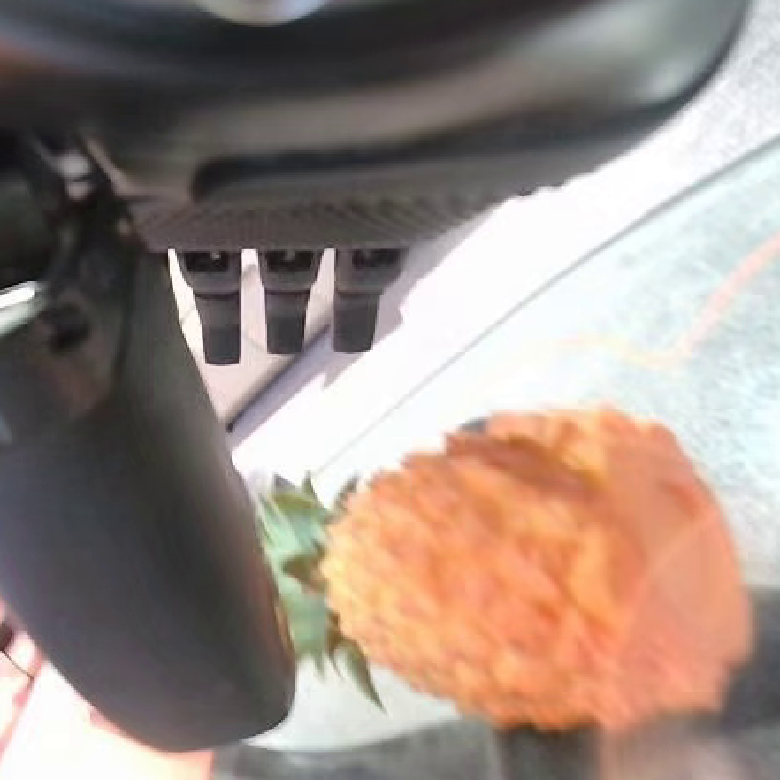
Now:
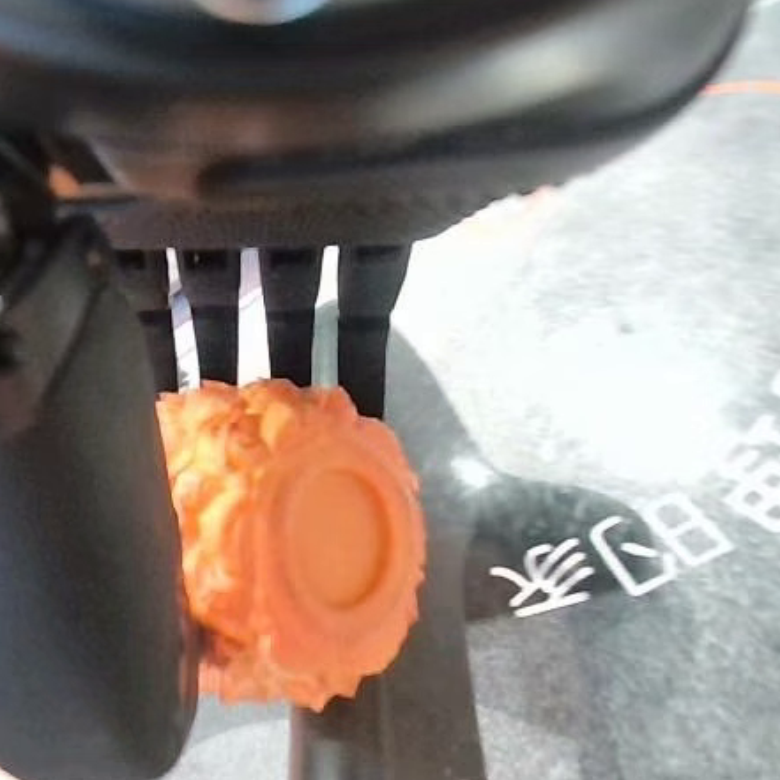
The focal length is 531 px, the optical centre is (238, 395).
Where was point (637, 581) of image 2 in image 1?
out of view
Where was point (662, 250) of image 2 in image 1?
out of view
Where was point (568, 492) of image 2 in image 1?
out of view
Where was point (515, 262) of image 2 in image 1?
[697, 392]
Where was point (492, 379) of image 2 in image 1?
hidden
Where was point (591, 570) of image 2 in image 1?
out of view
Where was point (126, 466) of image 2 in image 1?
on the gripper
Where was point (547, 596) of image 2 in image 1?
out of view
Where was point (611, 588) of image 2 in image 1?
out of view
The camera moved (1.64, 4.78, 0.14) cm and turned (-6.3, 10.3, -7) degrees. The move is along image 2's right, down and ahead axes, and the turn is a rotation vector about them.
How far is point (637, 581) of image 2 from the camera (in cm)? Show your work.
Match in image 1: out of view, so can't triangulate
Depth ≈ 11.9 cm
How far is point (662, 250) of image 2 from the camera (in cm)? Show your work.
Match in image 1: out of view, so can't triangulate
Depth ≈ 16.2 cm
